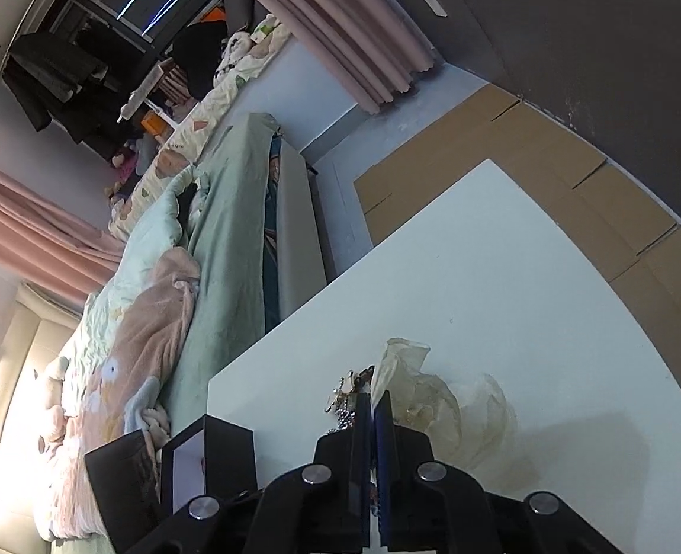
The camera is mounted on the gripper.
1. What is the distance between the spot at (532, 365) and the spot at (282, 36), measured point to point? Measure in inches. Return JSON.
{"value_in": 66.5}
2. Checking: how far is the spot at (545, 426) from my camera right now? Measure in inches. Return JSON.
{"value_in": 6.7}
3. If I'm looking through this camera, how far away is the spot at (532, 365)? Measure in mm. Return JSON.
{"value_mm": 195}
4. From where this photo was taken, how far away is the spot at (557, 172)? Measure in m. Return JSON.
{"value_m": 0.779}
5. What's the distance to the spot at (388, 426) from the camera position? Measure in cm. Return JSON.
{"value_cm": 9.8}
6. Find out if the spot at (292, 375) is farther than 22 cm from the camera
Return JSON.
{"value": true}
